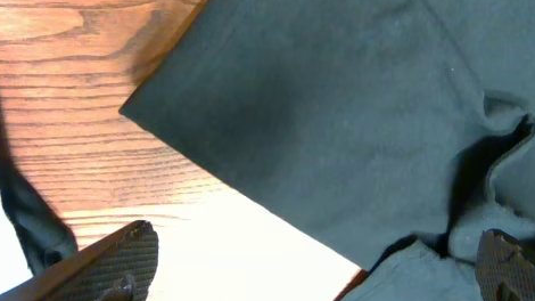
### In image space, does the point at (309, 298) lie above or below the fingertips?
below

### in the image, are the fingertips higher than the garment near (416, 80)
no

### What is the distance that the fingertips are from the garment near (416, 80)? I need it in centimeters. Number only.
15.7

